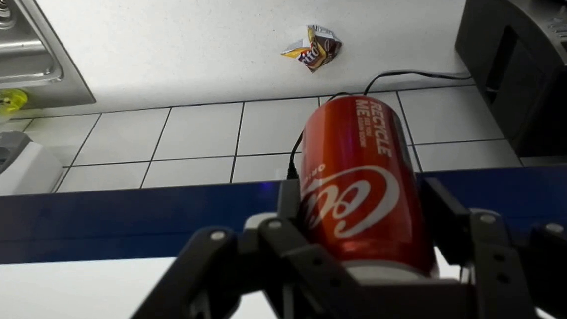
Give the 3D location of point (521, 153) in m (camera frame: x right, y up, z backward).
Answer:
(0.403, 0.011, -0.601)

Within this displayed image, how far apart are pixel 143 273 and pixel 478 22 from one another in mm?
751

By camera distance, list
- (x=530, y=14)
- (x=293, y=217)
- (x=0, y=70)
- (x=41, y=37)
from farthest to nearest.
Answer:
(x=0, y=70) > (x=41, y=37) > (x=530, y=14) > (x=293, y=217)

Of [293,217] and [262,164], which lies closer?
[293,217]

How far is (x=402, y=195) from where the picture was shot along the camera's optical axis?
141mm

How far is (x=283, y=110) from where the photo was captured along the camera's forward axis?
36.64 inches

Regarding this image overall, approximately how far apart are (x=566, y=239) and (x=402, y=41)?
0.81 metres

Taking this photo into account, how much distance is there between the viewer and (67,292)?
32.6 cm

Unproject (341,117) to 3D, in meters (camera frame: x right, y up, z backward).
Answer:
(0.028, 0.020, -0.174)

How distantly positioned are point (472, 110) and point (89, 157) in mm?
931

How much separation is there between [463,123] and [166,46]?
0.72 meters

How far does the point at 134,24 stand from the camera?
82.9 cm

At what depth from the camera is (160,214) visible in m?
0.32

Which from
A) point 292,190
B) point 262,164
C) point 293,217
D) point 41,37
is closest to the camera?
point 293,217

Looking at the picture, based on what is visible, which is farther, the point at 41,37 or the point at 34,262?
the point at 41,37

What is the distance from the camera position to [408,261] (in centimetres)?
12.2

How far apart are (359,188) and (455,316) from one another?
0.210 ft

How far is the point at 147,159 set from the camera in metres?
0.87

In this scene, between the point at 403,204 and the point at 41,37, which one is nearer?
the point at 403,204

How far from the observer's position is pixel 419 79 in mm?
909

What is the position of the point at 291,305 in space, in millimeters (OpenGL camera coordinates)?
(2, -41, -101)

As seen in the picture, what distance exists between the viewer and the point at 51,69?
3.081ft

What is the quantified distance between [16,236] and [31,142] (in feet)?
1.97
